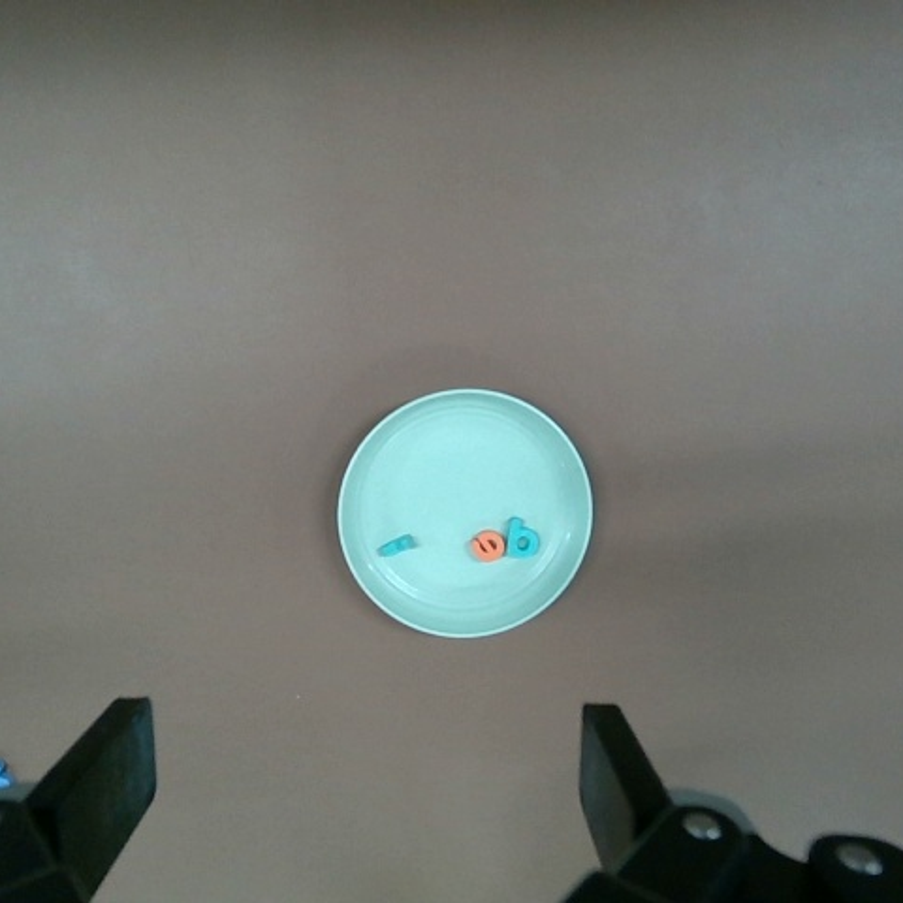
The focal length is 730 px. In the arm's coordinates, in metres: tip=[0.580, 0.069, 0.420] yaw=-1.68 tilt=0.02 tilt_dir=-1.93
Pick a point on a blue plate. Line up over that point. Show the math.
Blue plate: pixel (461, 461)
Spot straight below the gripper: (392, 466)
Gap right in the image ≈ 0.055 m
Gap up in the image ≈ 0.002 m
Image right, in the arm's axes = (cos(yaw), sin(yaw)) = (cos(-1.68), sin(-1.68)) = (-0.109, -0.994)
Image up, in the arm's axes = (-sin(yaw), cos(yaw)) = (0.994, -0.109)
Move = gap right · image right + gap up · image up = 0.055 · (-0.109, -0.994) + 0.002 · (0.994, -0.109) = (-0.004, -0.055) m
Goal = tip + move = (0.580, 0.069) + (-0.004, -0.055) = (0.576, 0.014) m
Length of the move = √((-0.004)² + (-0.055)²) = 0.055 m
Already lined up (within 0.02 m)? 0.055 ≥ 0.02, so no
